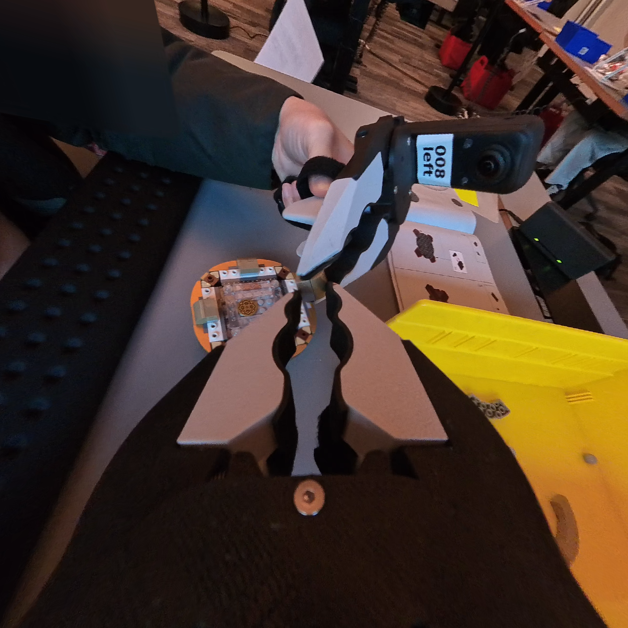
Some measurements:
Between the yellow bin @ [509, 391] and the open booklet @ [445, 261], the greater distance from the camera belongs to the open booklet.
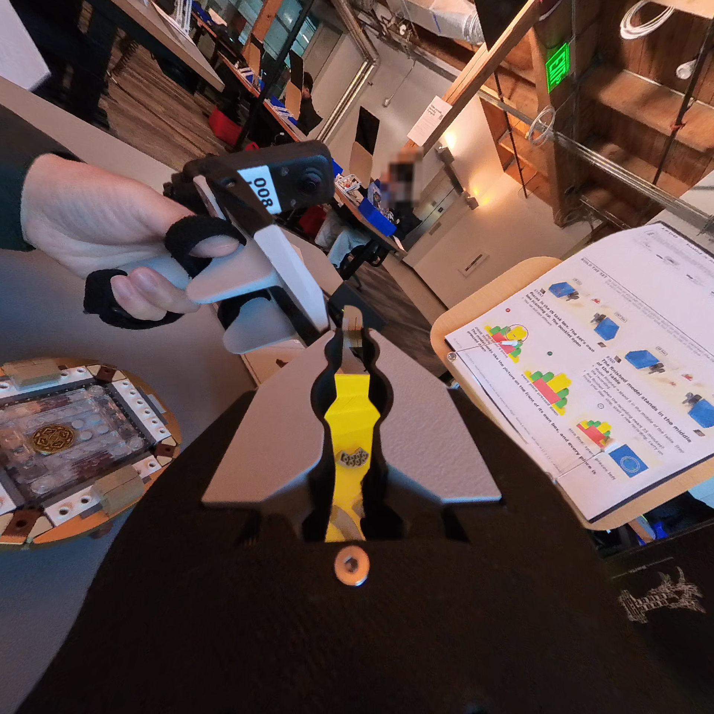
Between the point at [702, 192] and the table @ [216, 370], the greater distance from the camera belongs to the point at [702, 192].
